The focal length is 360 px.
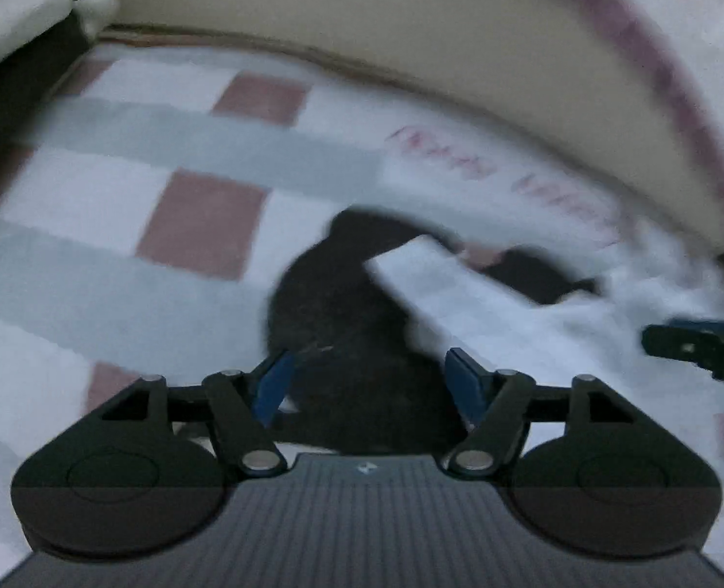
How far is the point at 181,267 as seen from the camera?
0.184 metres

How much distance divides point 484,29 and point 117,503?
0.397 meters

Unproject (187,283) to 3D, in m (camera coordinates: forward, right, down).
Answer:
(0.182, -0.095, -0.005)

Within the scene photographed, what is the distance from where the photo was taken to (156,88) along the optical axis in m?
0.234

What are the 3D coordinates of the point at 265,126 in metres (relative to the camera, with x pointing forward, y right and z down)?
(0.246, -0.073, -0.125)

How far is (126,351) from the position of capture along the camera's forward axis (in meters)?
0.157

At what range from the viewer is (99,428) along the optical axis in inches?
2.37

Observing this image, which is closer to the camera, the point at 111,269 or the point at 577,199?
the point at 111,269

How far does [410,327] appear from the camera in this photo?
0.678ft

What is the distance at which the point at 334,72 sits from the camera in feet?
0.993

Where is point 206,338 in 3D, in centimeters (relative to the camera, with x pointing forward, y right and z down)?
(17.3, -7.9, 2.3)

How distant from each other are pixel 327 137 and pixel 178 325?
17.6 cm

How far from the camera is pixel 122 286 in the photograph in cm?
16.9

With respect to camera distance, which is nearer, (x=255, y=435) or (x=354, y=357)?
(x=255, y=435)

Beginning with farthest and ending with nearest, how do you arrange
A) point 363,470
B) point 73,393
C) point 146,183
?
point 146,183
point 73,393
point 363,470

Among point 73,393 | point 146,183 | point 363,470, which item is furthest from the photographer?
point 146,183

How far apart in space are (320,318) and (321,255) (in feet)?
0.128

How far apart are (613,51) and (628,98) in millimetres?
66

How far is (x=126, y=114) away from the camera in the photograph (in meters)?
0.215

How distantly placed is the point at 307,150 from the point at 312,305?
12.0 centimetres

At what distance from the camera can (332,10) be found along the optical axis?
269 mm

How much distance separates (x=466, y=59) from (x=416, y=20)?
0.216 feet

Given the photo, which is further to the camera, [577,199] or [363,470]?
[577,199]
